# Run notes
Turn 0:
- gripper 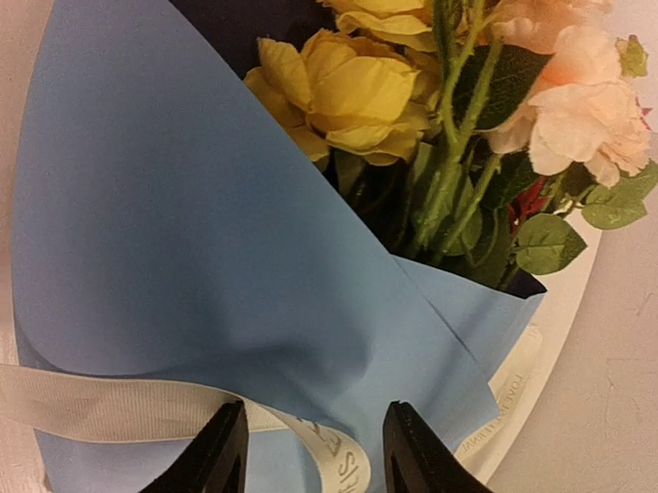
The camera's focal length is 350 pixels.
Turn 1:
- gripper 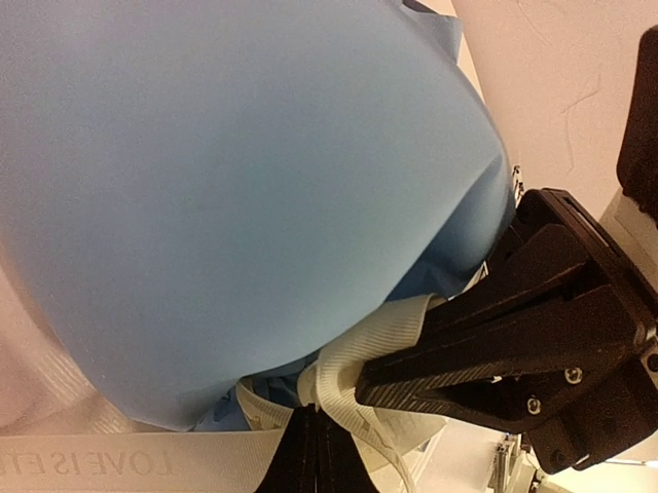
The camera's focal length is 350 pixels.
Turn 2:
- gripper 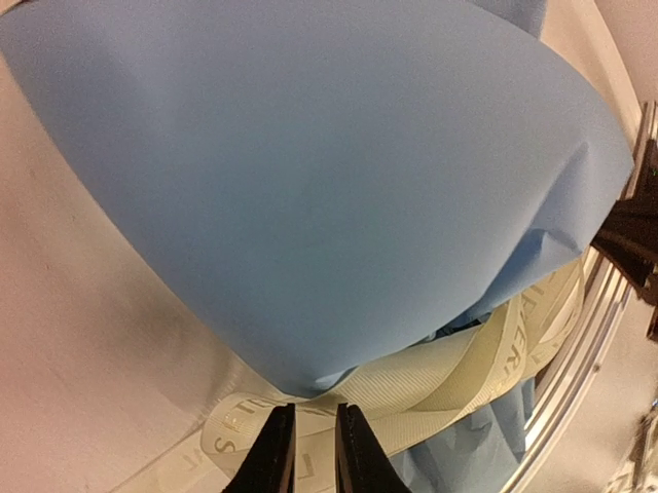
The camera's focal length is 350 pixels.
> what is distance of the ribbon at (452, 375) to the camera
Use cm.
about 10.7 cm
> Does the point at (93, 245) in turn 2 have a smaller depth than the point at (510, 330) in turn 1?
no
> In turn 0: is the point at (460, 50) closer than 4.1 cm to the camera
no
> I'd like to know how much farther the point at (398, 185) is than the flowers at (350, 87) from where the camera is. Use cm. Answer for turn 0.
about 2.7 cm
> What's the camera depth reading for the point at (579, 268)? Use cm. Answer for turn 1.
about 8.6 cm
